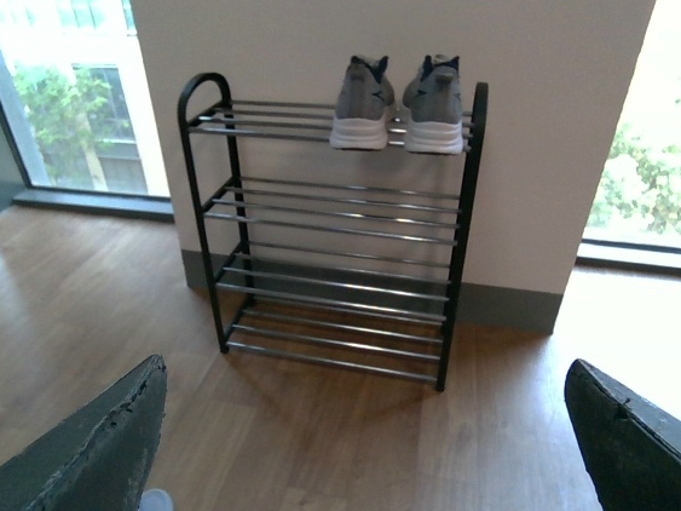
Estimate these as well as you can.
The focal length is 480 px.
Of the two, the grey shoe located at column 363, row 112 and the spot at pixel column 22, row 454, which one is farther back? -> The grey shoe located at column 363, row 112.
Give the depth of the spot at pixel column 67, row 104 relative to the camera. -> About 1.586 m.
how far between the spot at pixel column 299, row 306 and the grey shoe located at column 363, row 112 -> About 0.578 m.
